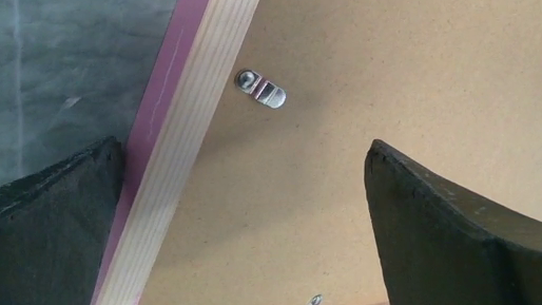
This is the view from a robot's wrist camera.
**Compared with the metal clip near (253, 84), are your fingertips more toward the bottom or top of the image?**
bottom

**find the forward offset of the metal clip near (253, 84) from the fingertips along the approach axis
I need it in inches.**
1.0

